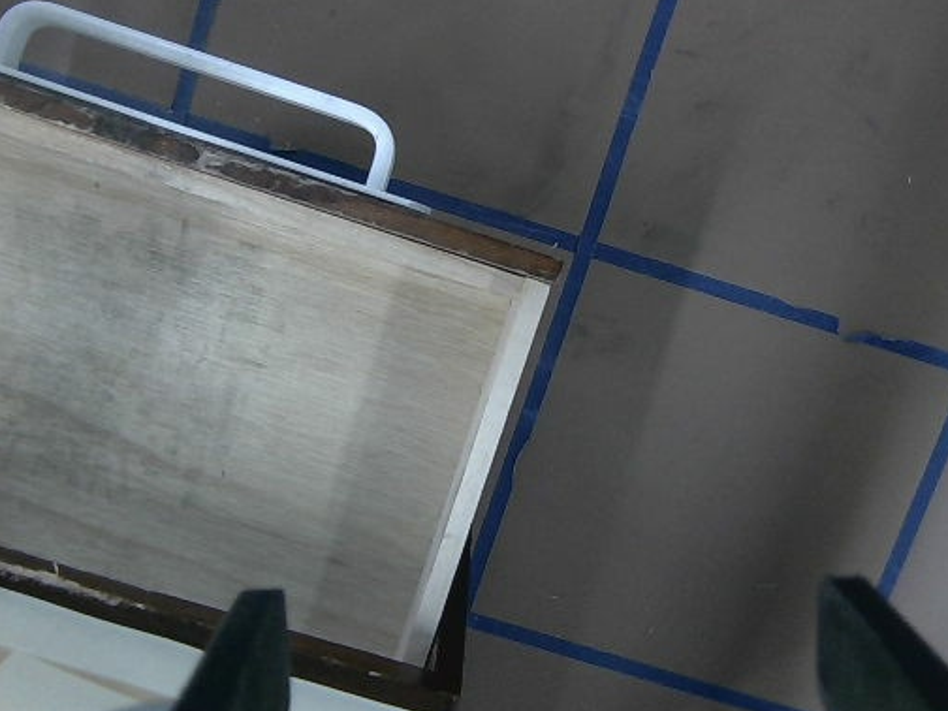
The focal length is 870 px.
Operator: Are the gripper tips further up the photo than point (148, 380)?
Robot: no
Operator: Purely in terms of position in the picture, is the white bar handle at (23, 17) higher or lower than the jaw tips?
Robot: higher
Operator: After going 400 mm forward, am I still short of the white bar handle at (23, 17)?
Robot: no
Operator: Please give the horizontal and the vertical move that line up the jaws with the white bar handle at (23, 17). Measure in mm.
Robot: 197 mm left and 146 mm up
